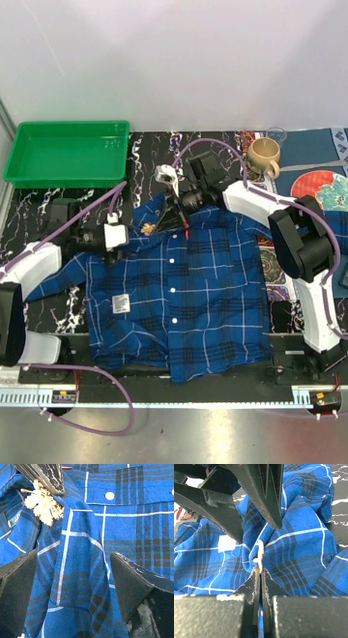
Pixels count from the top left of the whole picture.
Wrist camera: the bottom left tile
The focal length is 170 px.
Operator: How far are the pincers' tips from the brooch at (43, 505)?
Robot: 5.1 cm
